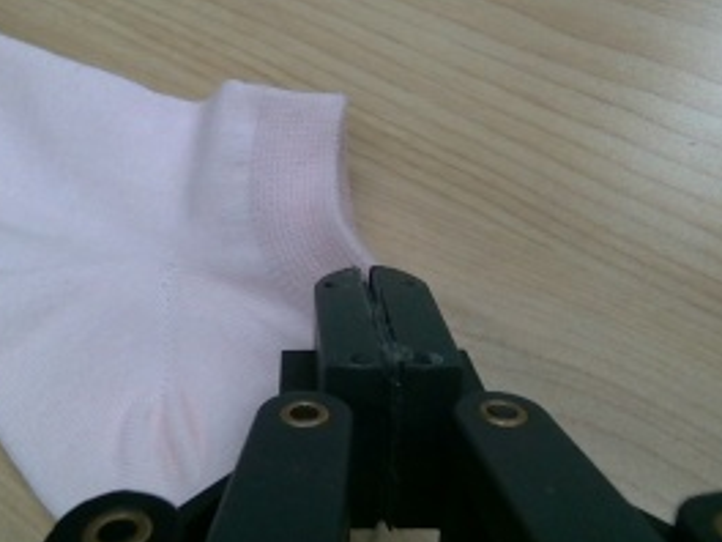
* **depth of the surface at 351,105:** 15.1 centimetres
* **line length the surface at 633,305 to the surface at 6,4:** 19.1 centimetres
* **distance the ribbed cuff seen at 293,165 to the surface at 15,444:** 7.5 centimetres
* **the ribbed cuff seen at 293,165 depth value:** 12.0 centimetres
